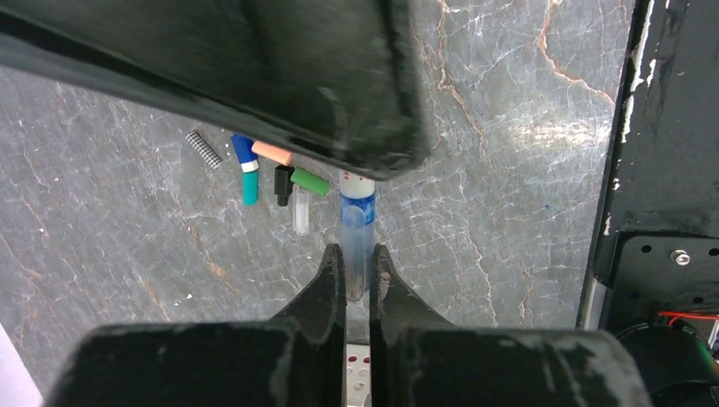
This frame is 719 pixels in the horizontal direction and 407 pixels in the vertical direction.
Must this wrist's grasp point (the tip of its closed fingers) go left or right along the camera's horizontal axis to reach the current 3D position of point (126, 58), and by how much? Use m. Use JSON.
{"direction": "left", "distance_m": 0.029}

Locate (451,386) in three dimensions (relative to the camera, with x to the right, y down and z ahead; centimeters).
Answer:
(0.7, 1.6, 3.1)

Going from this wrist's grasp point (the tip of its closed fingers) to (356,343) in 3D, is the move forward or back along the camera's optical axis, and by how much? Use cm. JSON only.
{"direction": "back", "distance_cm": 4.0}

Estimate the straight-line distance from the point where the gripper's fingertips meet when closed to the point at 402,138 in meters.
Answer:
0.09

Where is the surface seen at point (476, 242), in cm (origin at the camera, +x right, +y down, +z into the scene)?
(8.9, 3.0, 29.4)

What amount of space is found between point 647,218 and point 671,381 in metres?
0.11

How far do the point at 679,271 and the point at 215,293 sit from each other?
40.4 centimetres

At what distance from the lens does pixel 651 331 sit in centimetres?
26.4

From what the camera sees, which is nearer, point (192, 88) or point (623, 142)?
point (192, 88)

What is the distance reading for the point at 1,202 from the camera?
1.323 ft

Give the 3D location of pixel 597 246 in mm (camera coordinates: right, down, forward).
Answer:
(174, 31, 273)

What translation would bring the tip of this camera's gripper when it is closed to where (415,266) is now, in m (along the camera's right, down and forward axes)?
(0.046, 0.035, 0.167)

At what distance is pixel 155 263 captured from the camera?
38.5cm

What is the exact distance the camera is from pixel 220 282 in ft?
1.23

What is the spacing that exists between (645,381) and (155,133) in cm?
42.1

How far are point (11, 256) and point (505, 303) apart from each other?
0.56 m

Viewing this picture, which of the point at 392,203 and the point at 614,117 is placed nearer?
the point at 614,117

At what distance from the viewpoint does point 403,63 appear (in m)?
0.06

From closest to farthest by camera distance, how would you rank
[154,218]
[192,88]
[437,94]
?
[192,88]
[437,94]
[154,218]

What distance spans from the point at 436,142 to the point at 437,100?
0.03m

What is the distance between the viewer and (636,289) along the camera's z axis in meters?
0.27

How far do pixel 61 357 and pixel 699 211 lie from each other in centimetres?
71.8

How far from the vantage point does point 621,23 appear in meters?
0.22

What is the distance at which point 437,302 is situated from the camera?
0.33m

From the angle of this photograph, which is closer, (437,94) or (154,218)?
(437,94)

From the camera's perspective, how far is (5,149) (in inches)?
14.58

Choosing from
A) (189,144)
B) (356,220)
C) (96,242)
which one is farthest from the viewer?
(96,242)
